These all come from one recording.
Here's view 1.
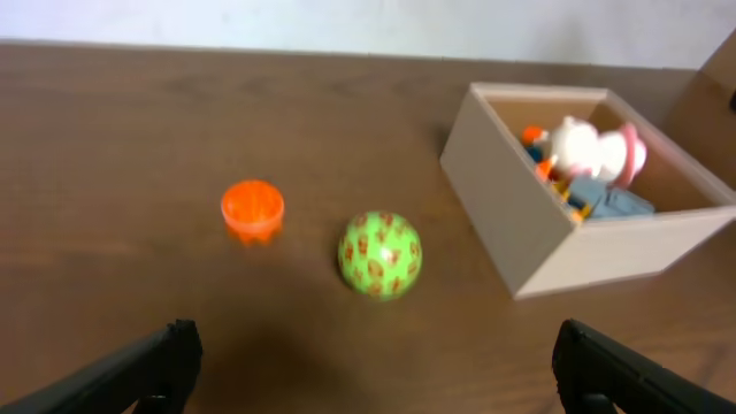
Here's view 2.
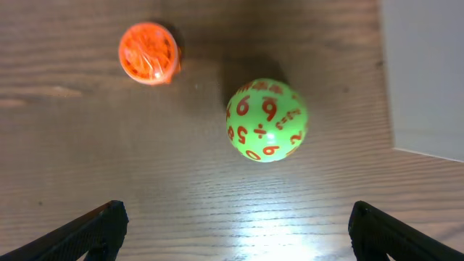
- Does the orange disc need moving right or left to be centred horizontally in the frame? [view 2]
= right
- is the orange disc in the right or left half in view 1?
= left
